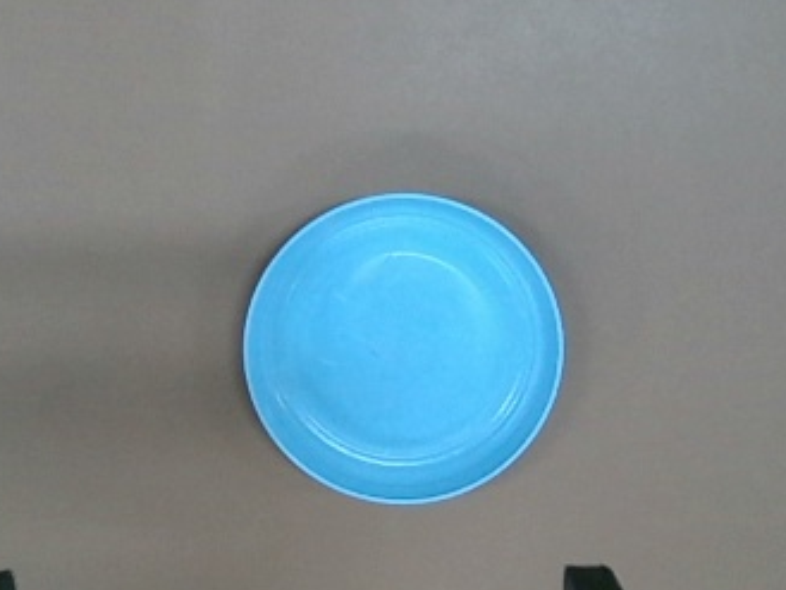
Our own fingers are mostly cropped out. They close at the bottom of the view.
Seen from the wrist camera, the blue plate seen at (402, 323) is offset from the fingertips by 0.047 m right.
